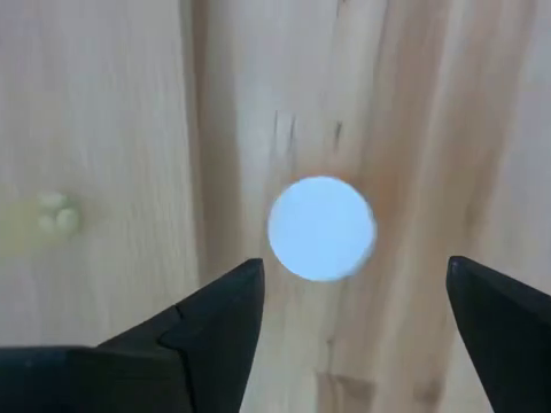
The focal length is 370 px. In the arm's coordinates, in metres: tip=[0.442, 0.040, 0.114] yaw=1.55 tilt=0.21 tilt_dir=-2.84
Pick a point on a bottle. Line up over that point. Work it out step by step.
Bottle: at (320, 227)
Going straight down, the gripper lands at: (353, 238)
Offset right in the picture ≈ -0.014 m
Offset up in the picture ≈ 0.005 m
Picture right, in the arm's axes = (cos(yaw), sin(yaw)) = (cos(1.55), sin(1.55)) = (0.021, 1.000)
Picture up, in the arm's axes = (-sin(yaw), cos(yaw)) = (-1.000, 0.021)
Move = offset right · picture right + offset up · picture up = -0.014 · (0.021, 1.000) + 0.005 · (-1.000, 0.021) = (-0.005, -0.014) m
New position = tip + move = (0.442, 0.040) + (-0.005, -0.014) = (0.437, 0.026) m
Length of the move = √((-0.005)² + (-0.014)²) = 0.015 m
Lined up before the move (within 0.02 m)? 0.015 < 0.02, so yes
